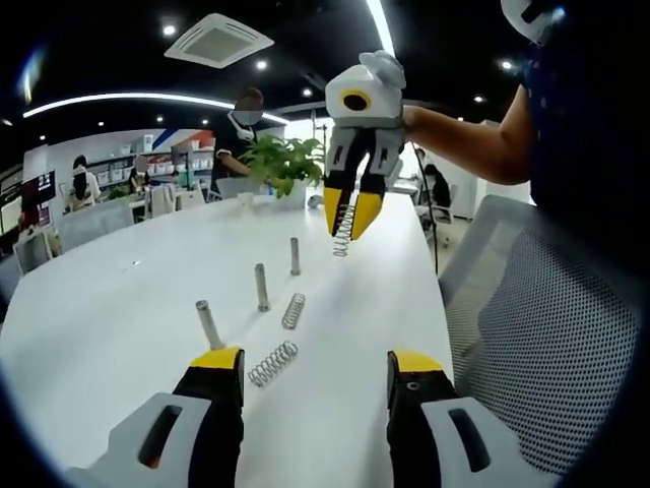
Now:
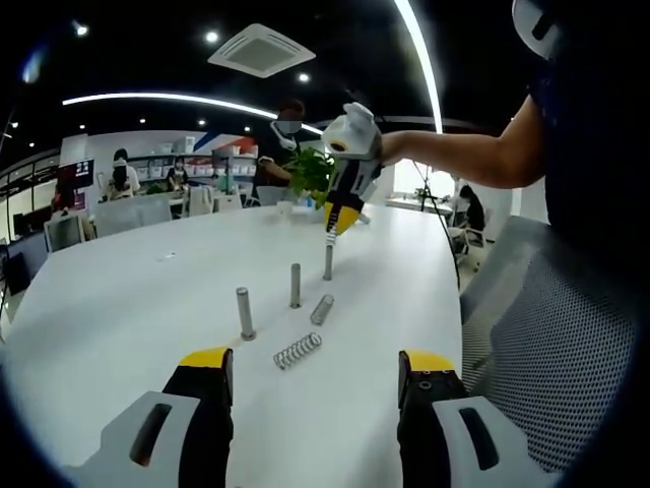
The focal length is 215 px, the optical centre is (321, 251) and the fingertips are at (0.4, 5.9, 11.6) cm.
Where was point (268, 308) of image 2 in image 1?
[236, 315]
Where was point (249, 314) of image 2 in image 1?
[214, 328]
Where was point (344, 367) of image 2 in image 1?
[326, 376]
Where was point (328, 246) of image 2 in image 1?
[292, 238]
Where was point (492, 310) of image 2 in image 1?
[474, 294]
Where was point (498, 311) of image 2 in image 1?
[481, 295]
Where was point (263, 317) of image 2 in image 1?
[232, 326]
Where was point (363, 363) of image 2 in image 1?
[345, 368]
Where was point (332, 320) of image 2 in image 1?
[305, 322]
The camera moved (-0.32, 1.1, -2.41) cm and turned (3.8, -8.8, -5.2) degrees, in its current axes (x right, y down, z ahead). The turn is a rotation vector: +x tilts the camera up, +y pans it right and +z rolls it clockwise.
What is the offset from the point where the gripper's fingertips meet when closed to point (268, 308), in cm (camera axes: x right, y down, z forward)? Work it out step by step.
Match in image 1: (236, 315)
Lens distortion: too large to triangulate
Depth by eye: about 26.8 cm
Right of the camera: about -6.9 cm
Down from the camera: about 7.4 cm
Offset = (right, down, depth) - fingertips = (-6.9, 7.4, 26.8) - (0.4, 5.9, 11.6) = (-7.3, 1.5, 15.2) cm
Between the fingers? no
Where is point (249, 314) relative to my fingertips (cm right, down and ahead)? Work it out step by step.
Match in image 1: (214, 328)
Lens distortion: too large to triangulate
Depth by eye: about 20.1 cm
Right of the camera: about -7.2 cm
Down from the camera: about 6.3 cm
Offset = (right, down, depth) - fingertips = (-7.2, 6.3, 20.1) - (0.4, 5.9, 11.6) = (-7.6, 0.4, 8.5) cm
Between the fingers? no
